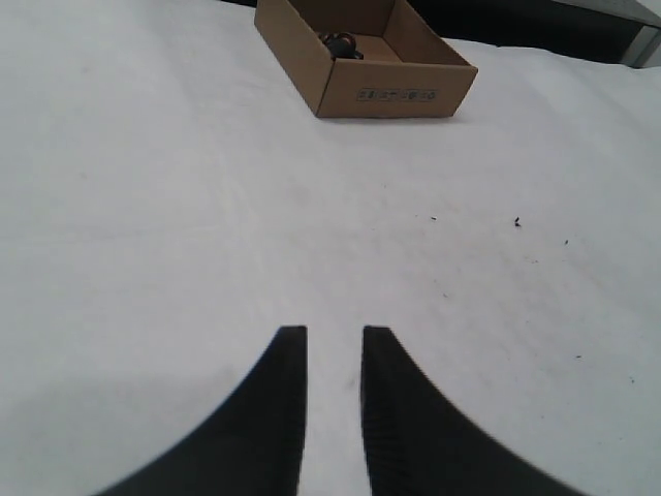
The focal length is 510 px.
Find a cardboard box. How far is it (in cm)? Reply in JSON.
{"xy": [411, 74], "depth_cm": 41.4}
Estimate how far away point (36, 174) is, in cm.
28.1
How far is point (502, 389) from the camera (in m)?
0.274
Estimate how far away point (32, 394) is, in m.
0.202
